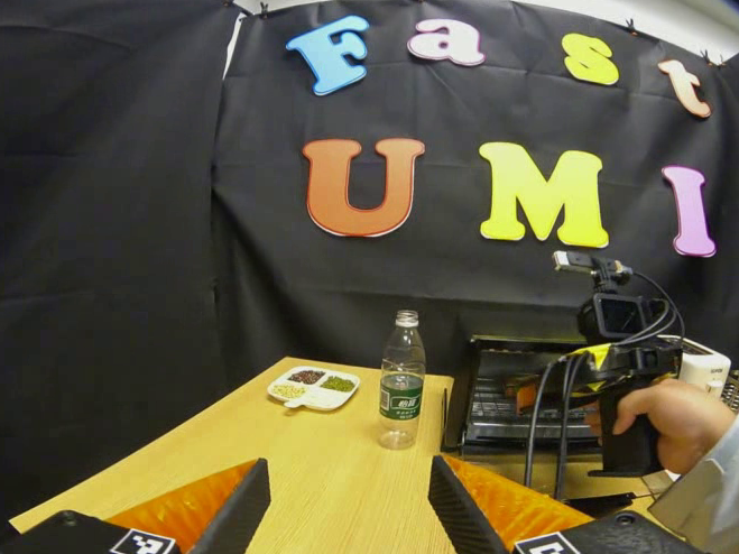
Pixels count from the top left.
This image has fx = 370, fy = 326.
Depth of the spot at pixel [406, 230] from the viewer?
Its depth is about 0.880 m.
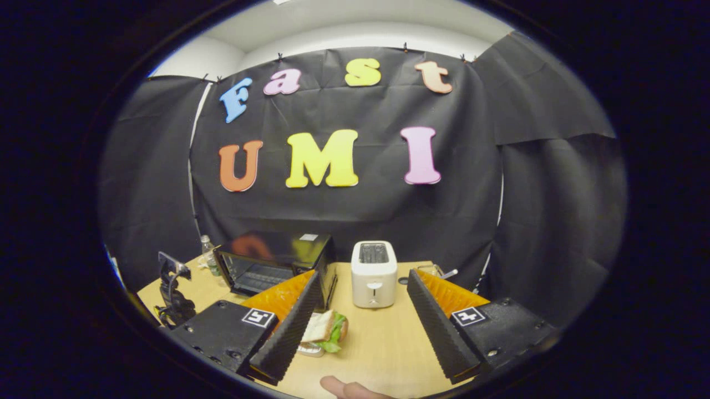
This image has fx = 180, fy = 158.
Depth of the spot at pixel [409, 325] from the viewer?
Its depth is about 0.343 m.
